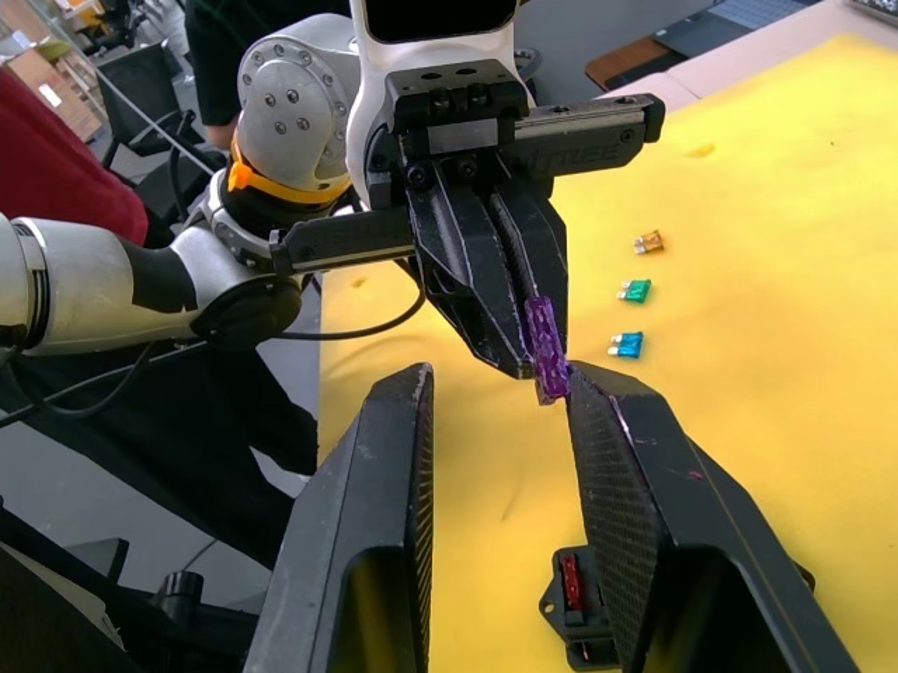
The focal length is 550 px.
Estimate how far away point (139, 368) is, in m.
0.328
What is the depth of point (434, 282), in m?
0.129
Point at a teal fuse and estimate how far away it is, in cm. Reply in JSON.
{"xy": [637, 288], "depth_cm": 35.6}
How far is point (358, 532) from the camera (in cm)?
6.0
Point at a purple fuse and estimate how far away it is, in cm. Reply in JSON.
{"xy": [550, 363], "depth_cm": 9.7}
